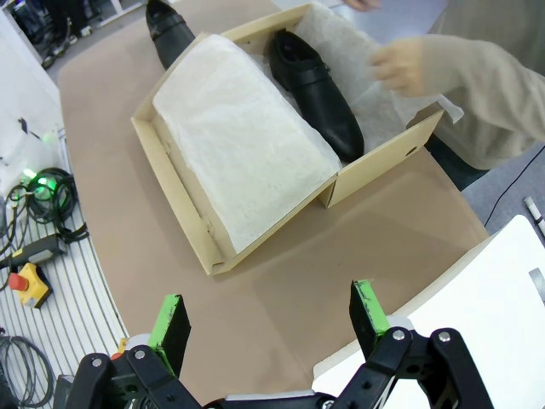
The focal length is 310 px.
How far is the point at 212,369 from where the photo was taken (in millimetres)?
400

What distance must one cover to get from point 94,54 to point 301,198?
72.2cm

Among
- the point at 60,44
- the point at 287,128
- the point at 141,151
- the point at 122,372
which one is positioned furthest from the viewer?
the point at 60,44

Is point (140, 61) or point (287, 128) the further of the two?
point (140, 61)

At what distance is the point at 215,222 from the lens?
46.9 centimetres

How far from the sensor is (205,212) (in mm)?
477

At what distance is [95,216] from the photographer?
0.49m

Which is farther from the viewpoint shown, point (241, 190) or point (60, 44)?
point (60, 44)

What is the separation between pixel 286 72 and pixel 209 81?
0.422 ft

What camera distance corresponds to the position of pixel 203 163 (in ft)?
1.56

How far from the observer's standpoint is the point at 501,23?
13.64 inches

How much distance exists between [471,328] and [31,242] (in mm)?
936

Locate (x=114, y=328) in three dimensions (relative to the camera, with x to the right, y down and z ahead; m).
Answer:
(-0.327, 0.243, 0.546)

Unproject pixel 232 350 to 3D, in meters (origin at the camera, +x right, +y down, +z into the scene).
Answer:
(-0.059, 0.201, 0.409)

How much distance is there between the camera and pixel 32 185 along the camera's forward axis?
60.0cm

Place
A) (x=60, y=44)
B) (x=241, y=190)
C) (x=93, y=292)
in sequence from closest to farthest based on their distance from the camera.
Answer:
1. (x=241, y=190)
2. (x=93, y=292)
3. (x=60, y=44)

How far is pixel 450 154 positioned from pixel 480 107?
35.5 centimetres

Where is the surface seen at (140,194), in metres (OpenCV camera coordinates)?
(-0.232, -0.028, 0.504)

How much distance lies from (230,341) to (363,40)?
0.52 metres

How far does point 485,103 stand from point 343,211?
274 millimetres

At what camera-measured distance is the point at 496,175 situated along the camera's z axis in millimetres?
1397

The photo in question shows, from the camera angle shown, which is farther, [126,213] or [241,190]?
[126,213]

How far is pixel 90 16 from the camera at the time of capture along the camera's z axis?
6.791 feet
